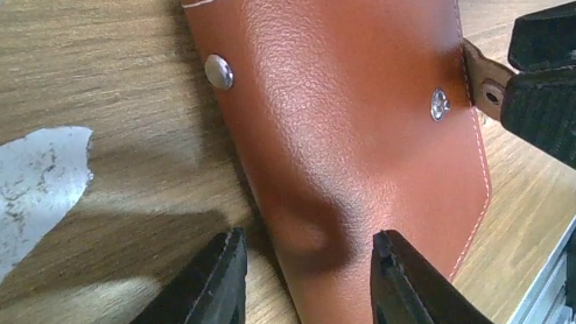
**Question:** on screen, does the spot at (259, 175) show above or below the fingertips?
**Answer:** The spot at (259, 175) appears above the fingertips in the photo.

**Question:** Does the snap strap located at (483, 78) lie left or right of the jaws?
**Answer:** Looks like right.

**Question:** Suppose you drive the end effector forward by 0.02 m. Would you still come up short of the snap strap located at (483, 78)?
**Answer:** Yes

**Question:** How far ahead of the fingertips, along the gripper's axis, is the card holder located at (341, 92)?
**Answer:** 14 mm ahead.

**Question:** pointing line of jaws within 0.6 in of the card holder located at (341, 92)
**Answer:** No

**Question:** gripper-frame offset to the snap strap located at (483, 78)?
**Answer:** Move the gripper 48 mm to the right, 23 mm up and 43 mm forward.

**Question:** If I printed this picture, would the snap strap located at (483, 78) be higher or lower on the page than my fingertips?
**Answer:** In the picture, the snap strap located at (483, 78) appears higher than the fingertips.

